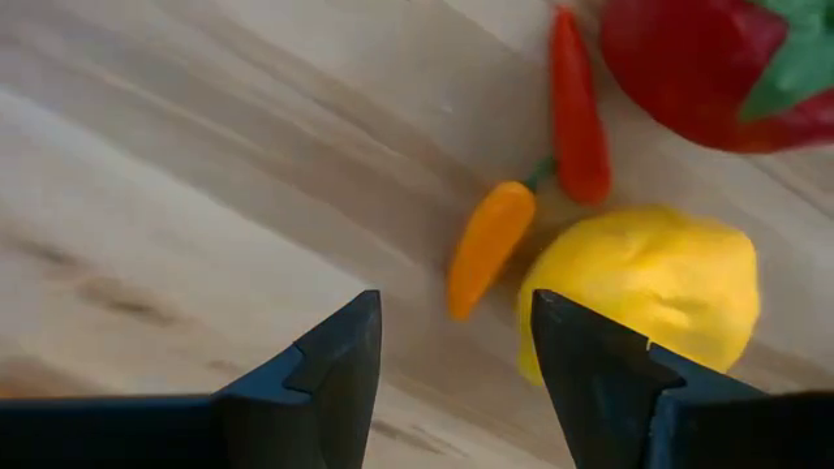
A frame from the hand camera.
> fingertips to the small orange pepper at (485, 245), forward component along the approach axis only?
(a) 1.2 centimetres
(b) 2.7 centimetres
(b) 2.7 centimetres
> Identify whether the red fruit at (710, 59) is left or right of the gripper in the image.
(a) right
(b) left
(a) right
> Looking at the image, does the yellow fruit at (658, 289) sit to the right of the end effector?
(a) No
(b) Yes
(b) Yes
